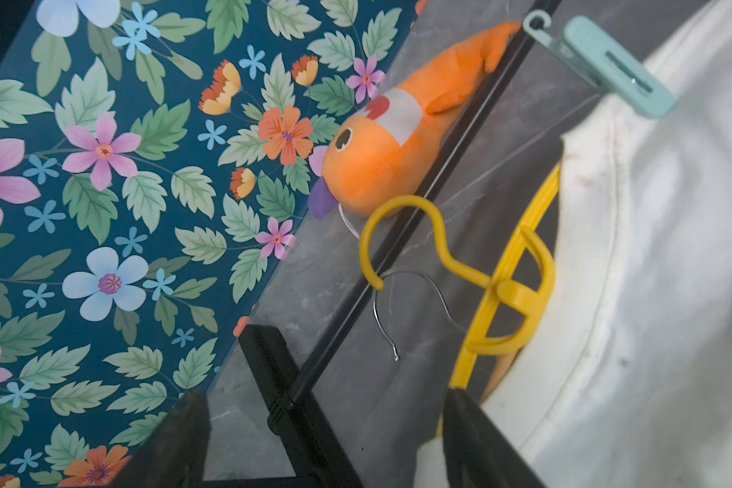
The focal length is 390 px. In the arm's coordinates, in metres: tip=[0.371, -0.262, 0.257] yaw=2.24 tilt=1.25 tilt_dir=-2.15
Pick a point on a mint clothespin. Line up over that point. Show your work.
Mint clothespin: pixel (606, 68)
Spot straight below the gripper: (533, 450)
Offset right in the picture ~ 0.087 m
Offset up in the picture ~ 0.123 m
Picture right, in the arm's axes = (cos(yaw), sin(yaw)) = (cos(2.24), sin(2.24)) = (-0.620, 0.784)
Picture up, in the arm's axes = (-sin(yaw), cos(yaw)) = (-0.784, -0.620)
Move = offset right * picture right + offset up * picture up = 0.087 * (-0.620, 0.784) + 0.123 * (-0.784, -0.620) = (-0.150, -0.008) m
Goal = tip + move = (0.371, -0.262) + (-0.150, -0.008) = (0.221, -0.270) m
Distance to move = sqrt((-0.150)**2 + (-0.008)**2) = 0.150 m
Already lined up (within 0.02 m)? 0.150 >= 0.02, so no
